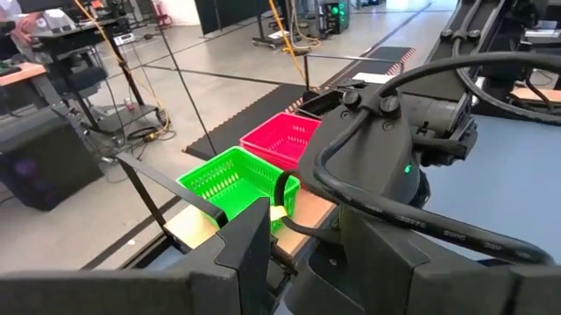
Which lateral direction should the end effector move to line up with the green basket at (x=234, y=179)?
Left
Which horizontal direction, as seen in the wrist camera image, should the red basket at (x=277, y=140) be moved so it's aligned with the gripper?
Right
